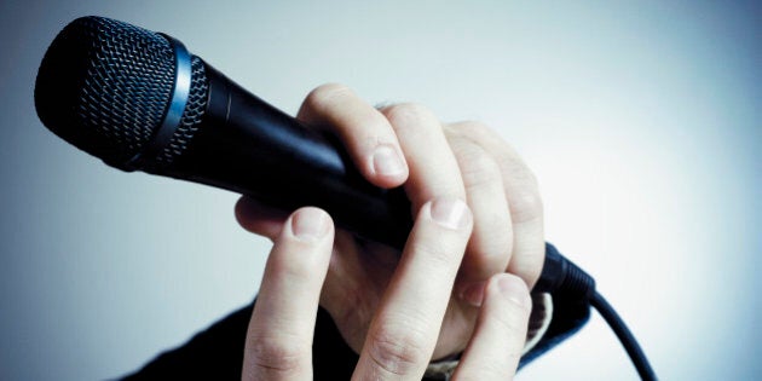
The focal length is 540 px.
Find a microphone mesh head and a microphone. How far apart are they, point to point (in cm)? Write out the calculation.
Microphone mesh head: pixel (114, 90), depth ≈ 18.9 cm
Microphone: pixel (214, 132), depth ≈ 20.3 cm
Gap across the image ≈ 3.4 cm
Depth gap = 20.3 - 18.9 = 1.4 cm
Total distance = sqrt(gap across the image^2 + depth gap^2) = sqrt(3.4^2 + 1.4^2) = 3.7 cm
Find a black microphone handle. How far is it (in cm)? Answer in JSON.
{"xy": [295, 169], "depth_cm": 23.3}
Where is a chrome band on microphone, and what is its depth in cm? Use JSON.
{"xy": [171, 108], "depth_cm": 19.1}
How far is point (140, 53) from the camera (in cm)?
19.7
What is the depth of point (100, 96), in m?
0.186
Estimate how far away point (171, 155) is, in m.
0.198
